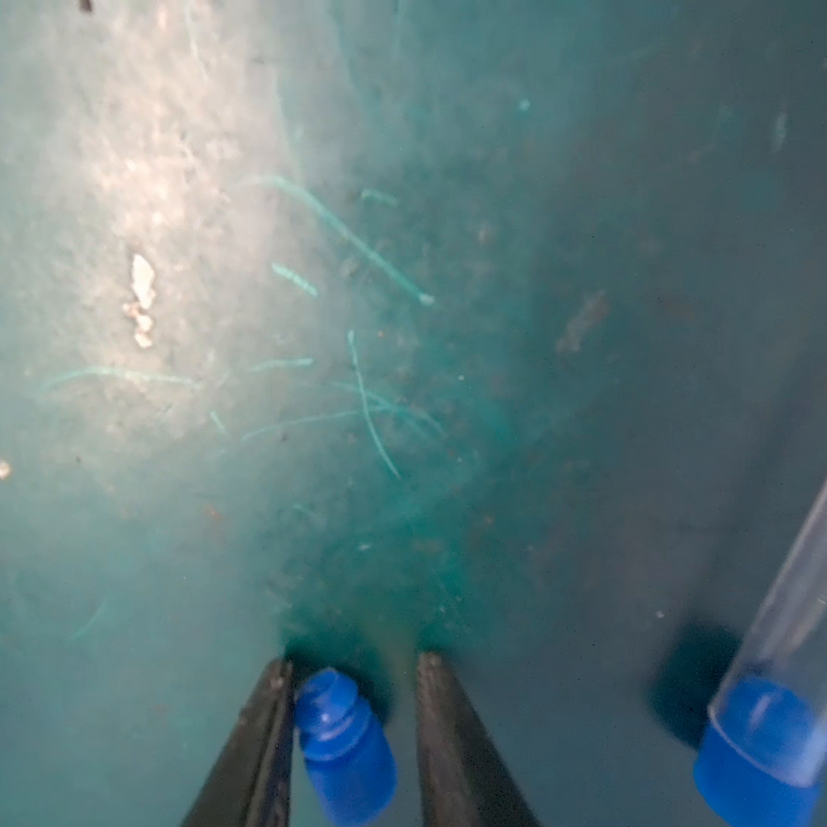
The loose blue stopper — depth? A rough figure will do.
9 cm
